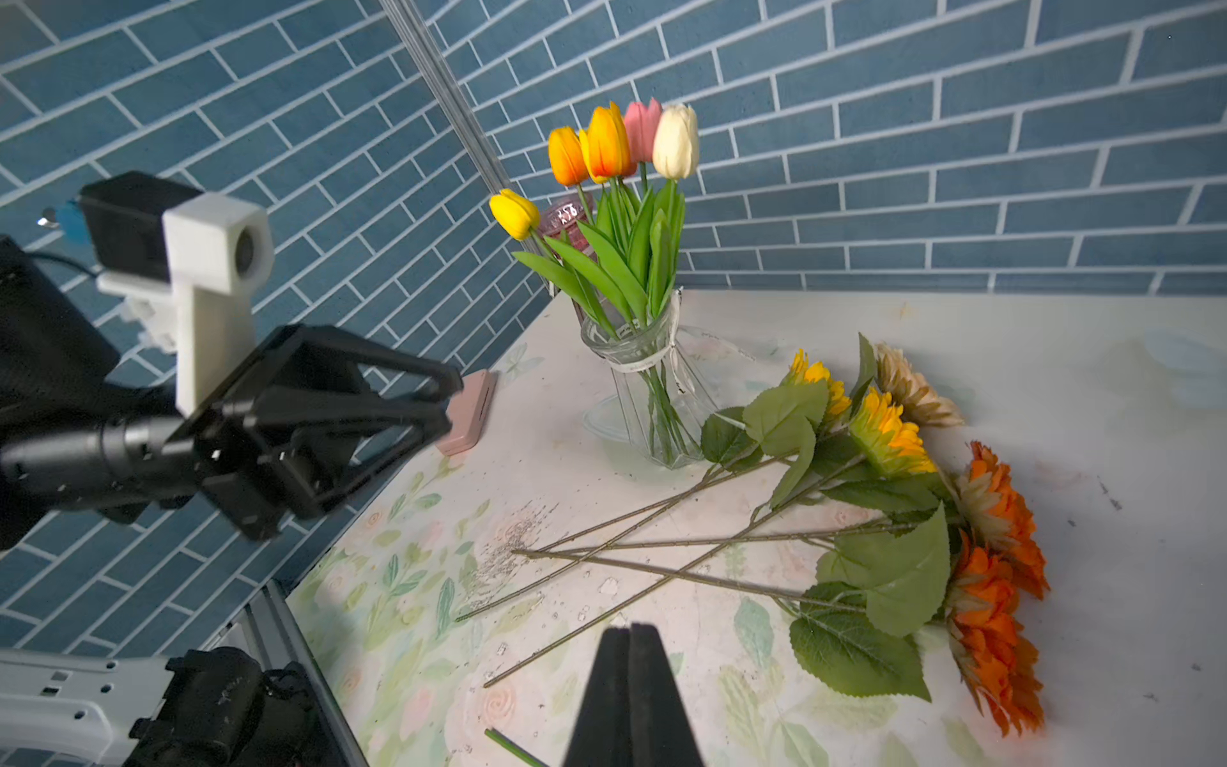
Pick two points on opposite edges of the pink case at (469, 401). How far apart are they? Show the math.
Real span ≈ 15.2 cm
Edges: (454, 454), (479, 371)
Apparent span = √((479 − 454)² + (454 − 371)²) = 87 px
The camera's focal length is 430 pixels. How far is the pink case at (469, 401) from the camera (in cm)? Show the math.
Depth = focal length × real span / apparent span = 430 × 15.2 / 87 = 75.1 cm
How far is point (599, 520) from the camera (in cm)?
49.8
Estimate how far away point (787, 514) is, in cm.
41.6
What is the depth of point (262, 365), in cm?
19.9
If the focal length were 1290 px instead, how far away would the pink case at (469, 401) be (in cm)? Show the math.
Depth = focal length × real span / apparent span = 1290 × 15.2 / 87 = 225.4 cm
